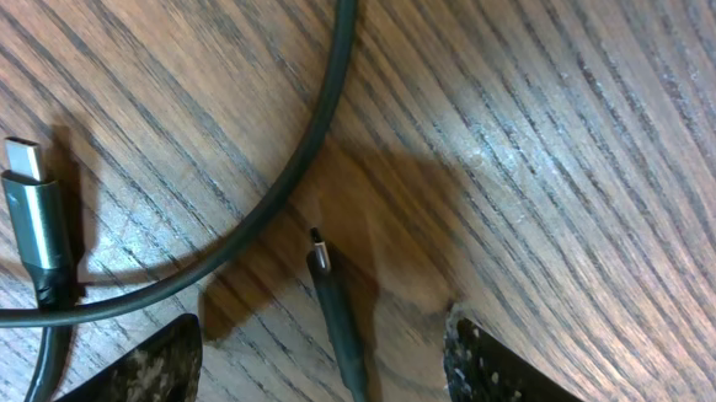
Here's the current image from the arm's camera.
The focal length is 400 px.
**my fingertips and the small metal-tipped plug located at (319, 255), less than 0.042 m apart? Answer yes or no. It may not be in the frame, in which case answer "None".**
Yes

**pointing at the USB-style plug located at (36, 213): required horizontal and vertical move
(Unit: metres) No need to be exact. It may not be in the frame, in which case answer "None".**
left 0.06 / up 0.03

